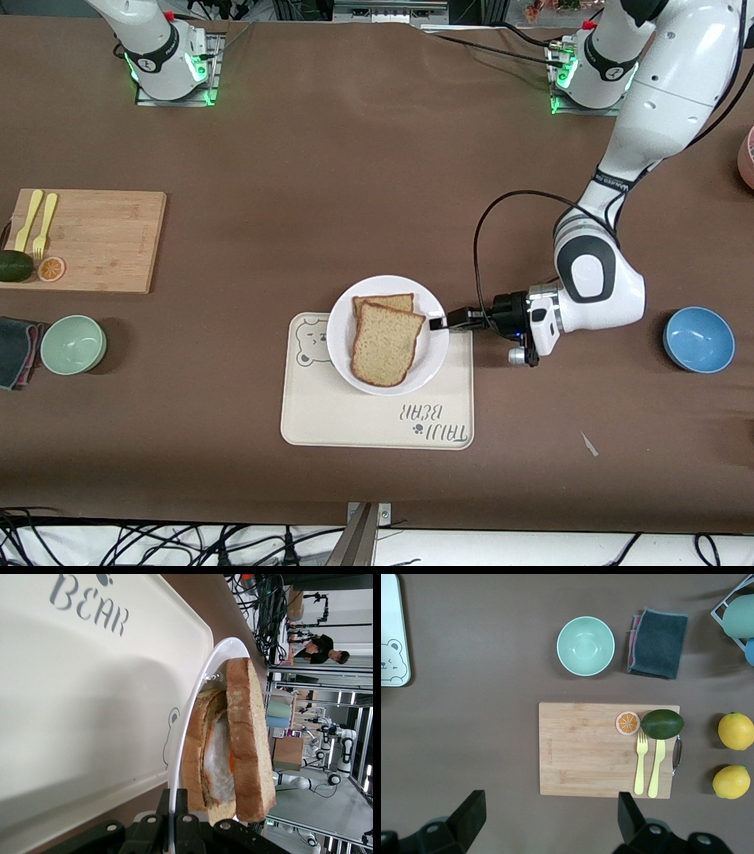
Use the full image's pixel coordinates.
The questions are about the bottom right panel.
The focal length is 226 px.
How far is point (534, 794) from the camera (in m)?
0.597
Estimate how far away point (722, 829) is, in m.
0.587
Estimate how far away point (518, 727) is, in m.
0.566
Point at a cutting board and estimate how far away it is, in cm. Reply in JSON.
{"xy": [584, 749], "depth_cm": 55.6}
